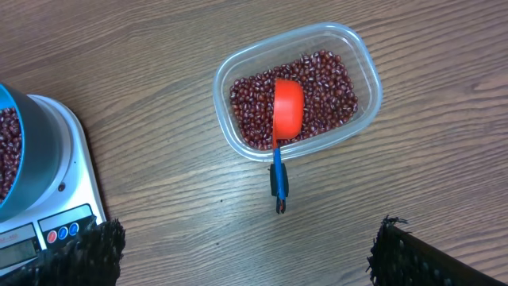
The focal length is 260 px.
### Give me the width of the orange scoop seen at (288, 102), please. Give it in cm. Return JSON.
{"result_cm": 2.9}

